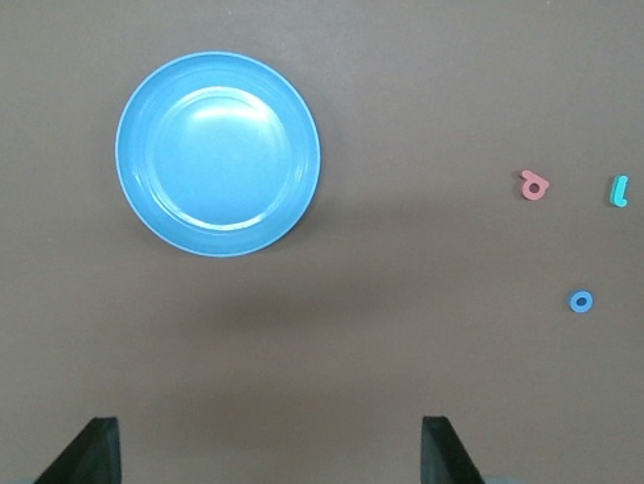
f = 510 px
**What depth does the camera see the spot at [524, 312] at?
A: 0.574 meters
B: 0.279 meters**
A

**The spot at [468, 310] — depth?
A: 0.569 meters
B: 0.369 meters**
A

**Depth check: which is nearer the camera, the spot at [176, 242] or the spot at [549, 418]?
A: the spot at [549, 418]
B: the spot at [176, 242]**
B

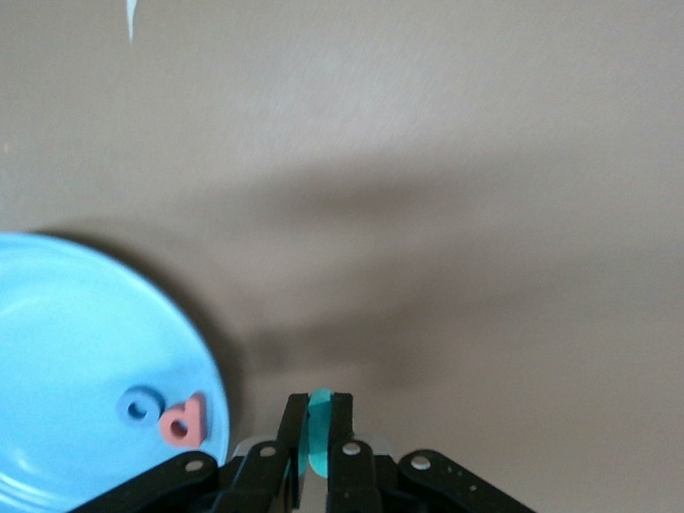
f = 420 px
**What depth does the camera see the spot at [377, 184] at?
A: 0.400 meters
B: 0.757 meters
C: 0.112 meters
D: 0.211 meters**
D

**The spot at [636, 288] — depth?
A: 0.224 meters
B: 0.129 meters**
A

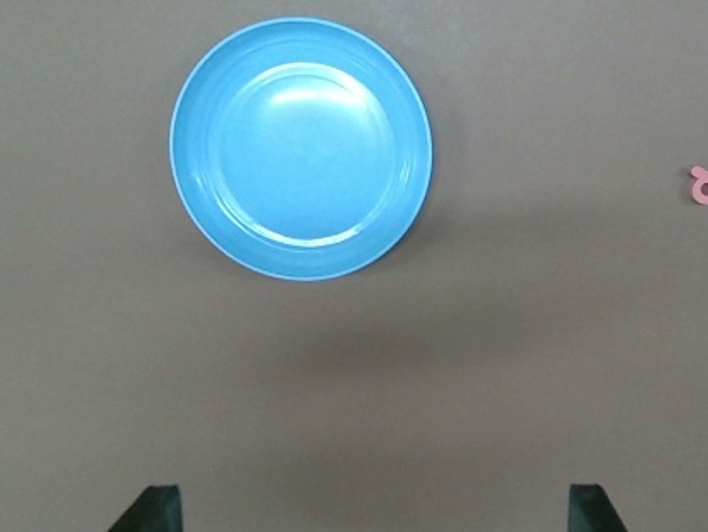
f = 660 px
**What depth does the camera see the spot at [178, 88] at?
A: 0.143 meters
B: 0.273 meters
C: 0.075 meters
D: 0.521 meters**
D

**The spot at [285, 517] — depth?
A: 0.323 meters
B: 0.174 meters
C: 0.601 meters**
C

